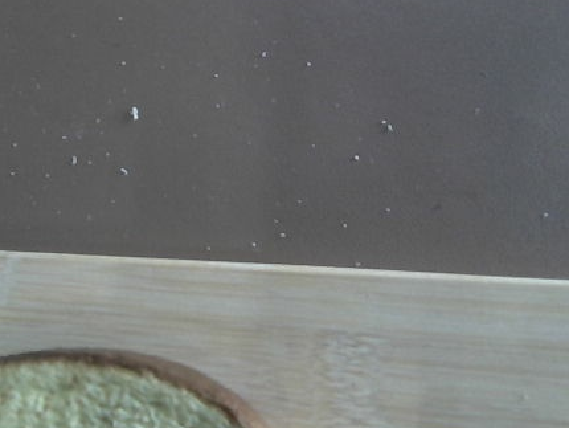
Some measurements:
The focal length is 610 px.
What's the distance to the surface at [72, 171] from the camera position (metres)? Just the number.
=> 0.207
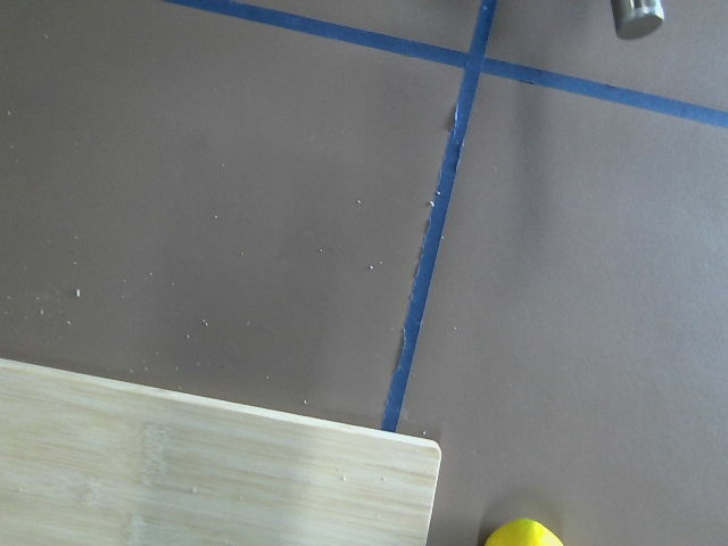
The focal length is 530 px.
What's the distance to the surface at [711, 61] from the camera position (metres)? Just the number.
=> 0.339
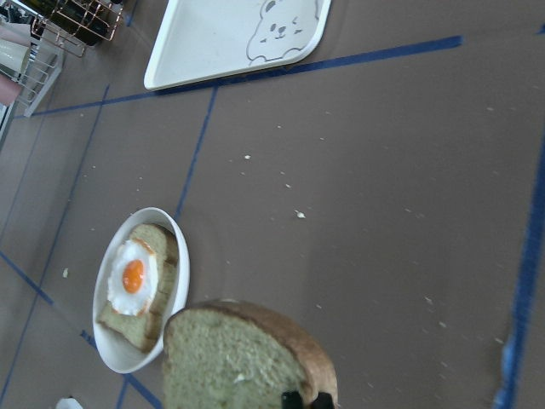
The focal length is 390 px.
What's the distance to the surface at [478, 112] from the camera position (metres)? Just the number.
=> 0.286
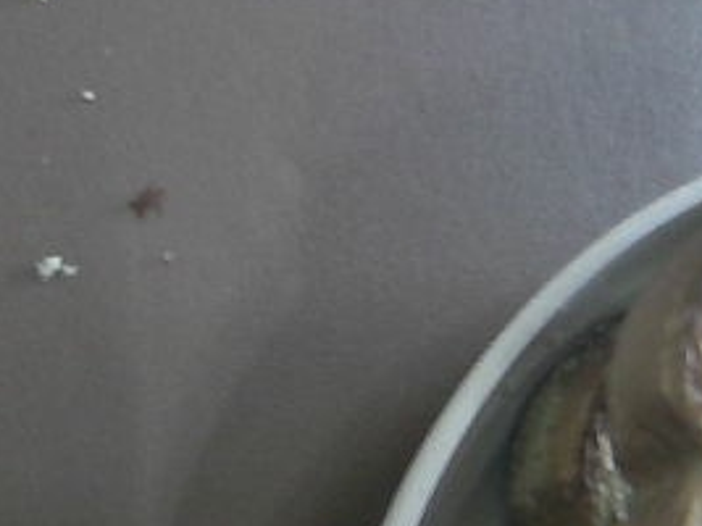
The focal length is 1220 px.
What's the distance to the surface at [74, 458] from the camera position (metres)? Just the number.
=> 0.174
